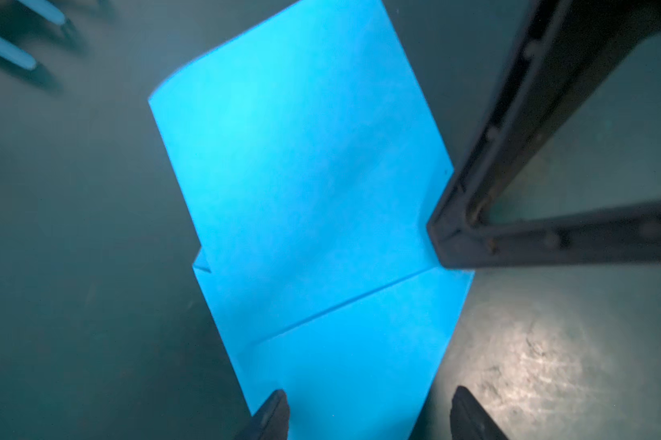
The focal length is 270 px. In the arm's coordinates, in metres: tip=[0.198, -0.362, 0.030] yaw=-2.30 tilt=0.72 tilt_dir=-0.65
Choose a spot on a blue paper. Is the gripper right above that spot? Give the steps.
Blue paper: at (310, 159)
Spot straight below the gripper: (371, 373)
Offset right in the picture ≈ -0.027 m
Offset up in the picture ≈ 0.086 m
Picture right, in the arm's axes = (cos(yaw), sin(yaw)) = (cos(-2.30), sin(-2.30)) = (-0.666, -0.746)
Picture up, in the arm's axes = (-sin(yaw), cos(yaw)) = (0.746, -0.666)
Move = offset right × picture right + offset up × picture up = -0.027 × (-0.666, -0.746) + 0.086 × (0.746, -0.666) = (0.082, -0.037) m
Target = tip + move = (0.198, -0.362) + (0.082, -0.037) = (0.280, -0.399) m
Length of the move = √(0.082² + (-0.037)²) = 0.090 m
Lined up (within 0.02 m)? 0.090 ≥ 0.02, so no
